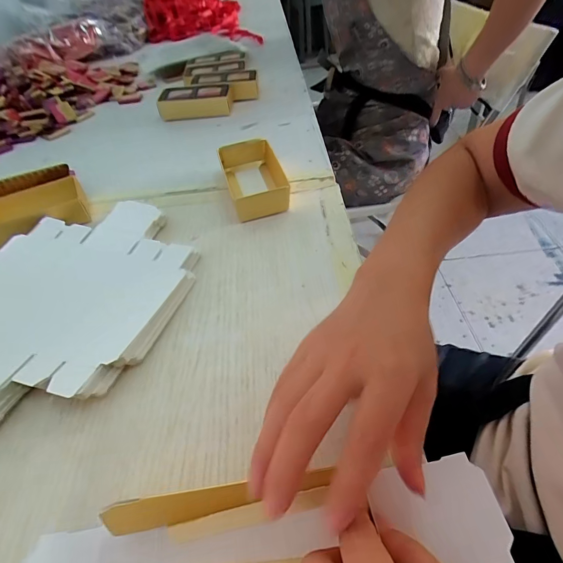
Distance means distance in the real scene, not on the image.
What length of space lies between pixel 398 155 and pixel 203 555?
0.835 meters

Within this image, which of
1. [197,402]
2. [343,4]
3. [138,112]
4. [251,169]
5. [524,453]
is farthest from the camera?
[343,4]

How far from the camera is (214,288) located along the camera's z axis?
330mm

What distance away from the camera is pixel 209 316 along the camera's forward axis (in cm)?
30.8

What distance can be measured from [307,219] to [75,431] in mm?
275

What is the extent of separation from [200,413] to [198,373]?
3.2cm

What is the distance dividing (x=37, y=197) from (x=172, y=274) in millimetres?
208

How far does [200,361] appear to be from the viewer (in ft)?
0.910

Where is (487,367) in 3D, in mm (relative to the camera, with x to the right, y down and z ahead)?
(232, 97, 411)

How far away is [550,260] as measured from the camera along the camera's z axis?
1.313m

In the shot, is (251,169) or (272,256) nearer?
(272,256)

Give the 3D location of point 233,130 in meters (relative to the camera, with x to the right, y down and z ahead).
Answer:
(-0.075, -0.237, 0.573)

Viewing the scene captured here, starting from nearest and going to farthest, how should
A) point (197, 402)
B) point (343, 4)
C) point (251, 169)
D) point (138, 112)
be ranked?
point (197, 402), point (251, 169), point (138, 112), point (343, 4)

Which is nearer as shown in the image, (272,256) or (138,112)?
(272,256)

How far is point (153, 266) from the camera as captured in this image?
0.350 m

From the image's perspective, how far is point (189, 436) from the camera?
0.782 feet

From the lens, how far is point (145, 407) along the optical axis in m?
0.255

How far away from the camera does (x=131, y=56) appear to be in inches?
36.30

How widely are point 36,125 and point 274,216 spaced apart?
1.581ft

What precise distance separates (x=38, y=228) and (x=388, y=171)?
71.5cm

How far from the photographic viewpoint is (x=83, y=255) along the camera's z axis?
35.0 cm

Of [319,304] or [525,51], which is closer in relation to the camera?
[319,304]

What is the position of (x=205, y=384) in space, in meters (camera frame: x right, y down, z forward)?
(-0.055, 0.075, 0.264)
